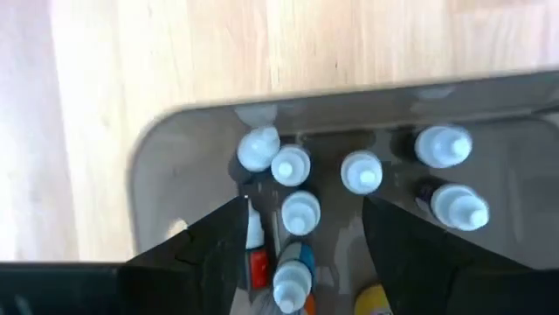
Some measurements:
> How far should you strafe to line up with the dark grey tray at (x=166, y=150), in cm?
left by 8.3
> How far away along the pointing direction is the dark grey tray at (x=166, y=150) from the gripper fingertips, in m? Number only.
0.072
